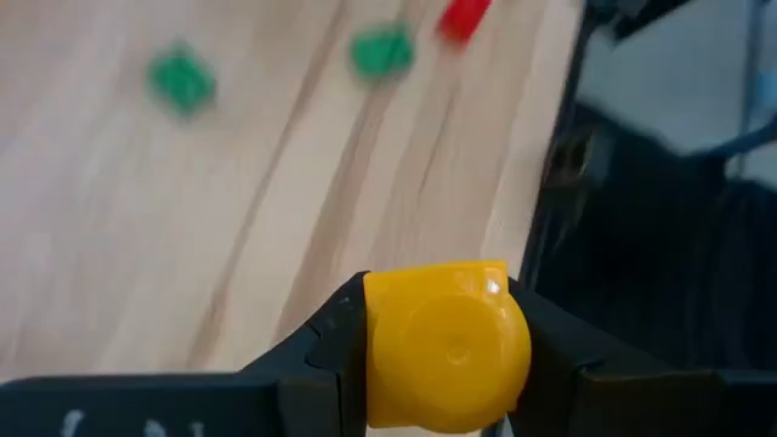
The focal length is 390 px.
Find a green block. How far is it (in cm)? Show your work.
Pixel: (182, 79)
Edge pixels: (158, 56), (205, 102)
Size in the image = √((205 - 158)² + (102 - 56)²) = 66 px
Actual size ≈ 4.5 cm
Depth = focal length × actual size / size in the image = 390 × 4.5 / 66 = 26.6 cm
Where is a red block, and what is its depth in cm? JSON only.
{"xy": [452, 28], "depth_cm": 36.4}
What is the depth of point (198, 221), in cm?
27.5
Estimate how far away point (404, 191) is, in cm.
33.8
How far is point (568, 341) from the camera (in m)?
0.065
